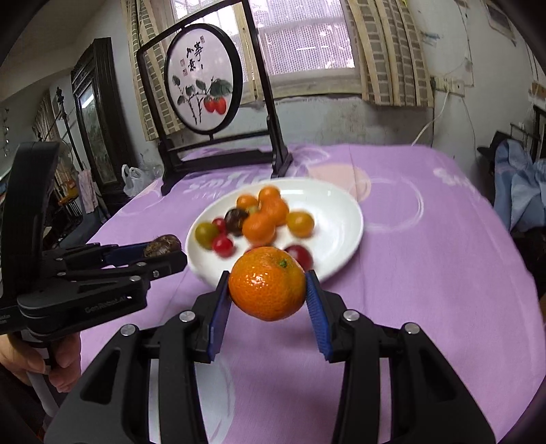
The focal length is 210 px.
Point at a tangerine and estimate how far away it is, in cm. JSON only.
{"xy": [266, 282], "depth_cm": 9.8}
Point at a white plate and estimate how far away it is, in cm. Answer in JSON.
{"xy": [334, 241], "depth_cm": 27.4}
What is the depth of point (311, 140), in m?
1.04
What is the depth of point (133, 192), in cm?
107.9
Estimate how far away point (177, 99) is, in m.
0.48
